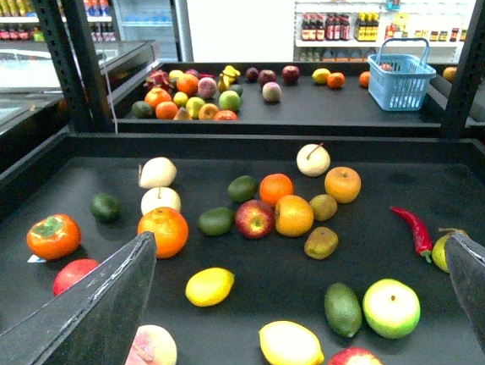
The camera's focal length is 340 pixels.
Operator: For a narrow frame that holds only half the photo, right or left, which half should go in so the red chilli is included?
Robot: Right
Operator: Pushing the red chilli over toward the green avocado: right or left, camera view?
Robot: Left
